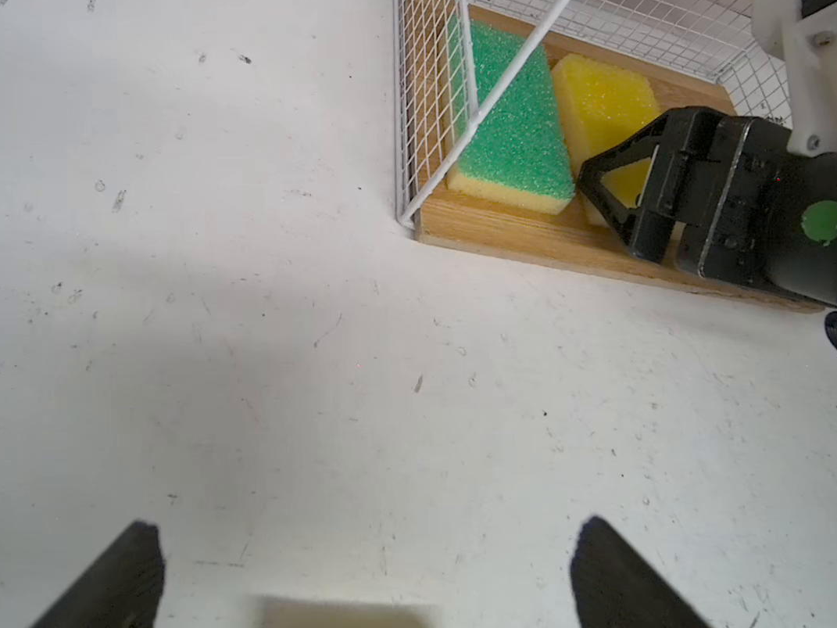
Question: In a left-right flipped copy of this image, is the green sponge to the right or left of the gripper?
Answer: left

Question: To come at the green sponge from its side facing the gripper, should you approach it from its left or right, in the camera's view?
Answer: left

